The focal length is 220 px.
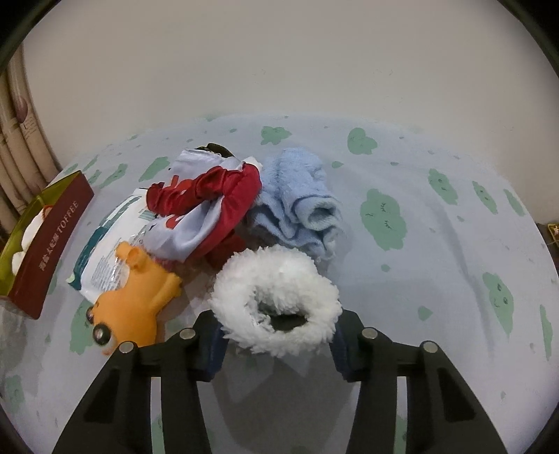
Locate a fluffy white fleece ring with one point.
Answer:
(276, 300)

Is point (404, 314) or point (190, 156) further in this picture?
point (190, 156)

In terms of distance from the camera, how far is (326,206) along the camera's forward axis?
0.113m

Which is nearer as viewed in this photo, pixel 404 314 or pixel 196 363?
pixel 196 363

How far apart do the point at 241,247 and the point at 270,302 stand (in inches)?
2.01

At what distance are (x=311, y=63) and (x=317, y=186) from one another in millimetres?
257

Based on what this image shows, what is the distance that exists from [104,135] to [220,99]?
364mm

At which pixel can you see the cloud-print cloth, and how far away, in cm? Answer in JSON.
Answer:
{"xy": [437, 262], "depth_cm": 13.9}

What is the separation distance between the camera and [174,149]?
0.289 metres

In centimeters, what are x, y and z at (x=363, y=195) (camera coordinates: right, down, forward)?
(8.1, -4.0, 19.1)

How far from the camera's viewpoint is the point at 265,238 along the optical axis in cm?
13.3

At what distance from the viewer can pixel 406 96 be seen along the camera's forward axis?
23.8 centimetres

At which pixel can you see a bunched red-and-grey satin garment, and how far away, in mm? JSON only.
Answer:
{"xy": [206, 199], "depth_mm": 101}

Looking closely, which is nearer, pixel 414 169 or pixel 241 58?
pixel 414 169

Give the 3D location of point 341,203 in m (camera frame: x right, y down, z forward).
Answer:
(0.057, -0.030, 0.185)

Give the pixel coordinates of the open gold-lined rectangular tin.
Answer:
[59,241]

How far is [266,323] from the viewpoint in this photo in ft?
0.271

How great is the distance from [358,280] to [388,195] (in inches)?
4.11

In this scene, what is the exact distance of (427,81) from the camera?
20.4 cm

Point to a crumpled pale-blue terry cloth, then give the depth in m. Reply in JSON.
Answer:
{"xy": [297, 199], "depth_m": 0.114}

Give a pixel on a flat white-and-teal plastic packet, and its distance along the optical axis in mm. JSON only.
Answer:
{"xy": [105, 244], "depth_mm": 140}

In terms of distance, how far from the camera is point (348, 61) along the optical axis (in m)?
0.225

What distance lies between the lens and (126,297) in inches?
3.73
